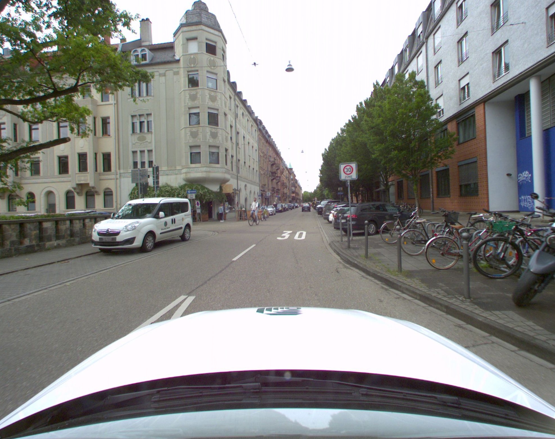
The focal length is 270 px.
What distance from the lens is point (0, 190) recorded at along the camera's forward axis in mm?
13539

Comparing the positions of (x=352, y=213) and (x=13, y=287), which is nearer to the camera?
(x=13, y=287)

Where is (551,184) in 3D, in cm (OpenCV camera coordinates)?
(1333, -168, 1333)

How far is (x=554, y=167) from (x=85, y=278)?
19.2 m

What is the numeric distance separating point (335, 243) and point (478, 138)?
1438 centimetres

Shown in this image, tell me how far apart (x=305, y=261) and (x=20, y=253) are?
29.4 feet

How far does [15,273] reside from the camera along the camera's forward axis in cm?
660

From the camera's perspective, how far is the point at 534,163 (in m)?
13.5

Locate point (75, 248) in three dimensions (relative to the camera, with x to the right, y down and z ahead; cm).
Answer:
(-748, 103, 1016)

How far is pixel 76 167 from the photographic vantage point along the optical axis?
27.3 metres

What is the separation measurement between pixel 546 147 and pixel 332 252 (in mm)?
13420

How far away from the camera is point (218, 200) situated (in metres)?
27.5

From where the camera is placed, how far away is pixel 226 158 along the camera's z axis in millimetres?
28414

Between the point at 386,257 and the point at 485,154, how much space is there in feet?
49.6

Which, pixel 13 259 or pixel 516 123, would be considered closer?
pixel 13 259

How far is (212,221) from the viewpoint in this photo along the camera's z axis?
86.4 feet

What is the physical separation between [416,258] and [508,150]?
1557cm

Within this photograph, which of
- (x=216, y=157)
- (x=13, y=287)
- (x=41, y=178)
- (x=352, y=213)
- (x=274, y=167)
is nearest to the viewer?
(x=13, y=287)

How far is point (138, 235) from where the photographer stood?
8.68 m

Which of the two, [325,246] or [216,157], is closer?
[325,246]

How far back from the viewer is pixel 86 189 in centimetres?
2811

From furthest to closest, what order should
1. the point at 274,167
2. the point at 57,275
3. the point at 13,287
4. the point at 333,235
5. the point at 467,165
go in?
the point at 274,167 > the point at 467,165 > the point at 333,235 > the point at 57,275 > the point at 13,287

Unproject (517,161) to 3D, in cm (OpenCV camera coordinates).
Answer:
(1451, -348, 1651)
